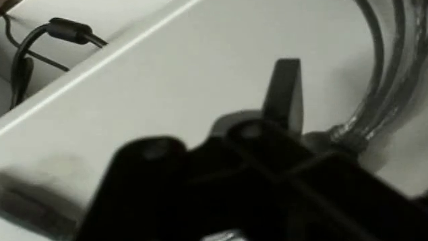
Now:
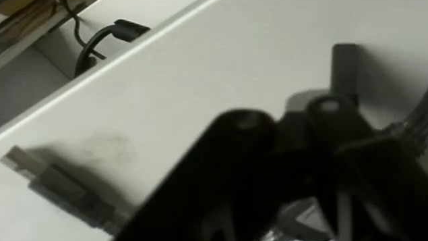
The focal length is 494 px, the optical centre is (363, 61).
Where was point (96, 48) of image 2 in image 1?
[32, 48]
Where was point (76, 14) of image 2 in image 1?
[5, 12]
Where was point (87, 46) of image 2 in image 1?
[22, 47]
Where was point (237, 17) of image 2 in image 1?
[184, 39]
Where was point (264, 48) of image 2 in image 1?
[212, 67]
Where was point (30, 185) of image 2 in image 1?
out of view
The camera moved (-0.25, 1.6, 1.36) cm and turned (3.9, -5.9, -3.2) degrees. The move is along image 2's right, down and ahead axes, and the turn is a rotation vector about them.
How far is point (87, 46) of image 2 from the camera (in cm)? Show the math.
Match in image 1: (22, 47)
Lens distortion: small
With the camera's turn undone = (22, 47) rotated by (-3.9, 5.9, 3.2) degrees = (93, 64)
Shift in y = 64 - 46 = 18 px
Pixels from centre = 64 - 61 = 3 px
Depth = (focal length * move down - pixels from centre * move ahead) / shift = (494 * 1.6 - 3 * 1.36) / 18 = (790.4 - 4.08) / 18 = 786.32 / 18 = 43.7 cm
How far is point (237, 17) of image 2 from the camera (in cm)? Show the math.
Match in image 1: (184, 39)
Lens distortion: small
With the camera's turn undone = (184, 39) rotated by (-3.9, 5.9, 3.2) degrees = (240, 65)
Shift in y = 65 - 17 = 48 px
Pixels from centre = 65 - 61 = 4 px
Depth = (focal length * move down - pixels from centre * move ahead) / shift = (494 * 1.6 - 4 * 1.36) / 48 = (790.4 - 5.44) / 48 = 784.96 / 48 = 16.4 cm
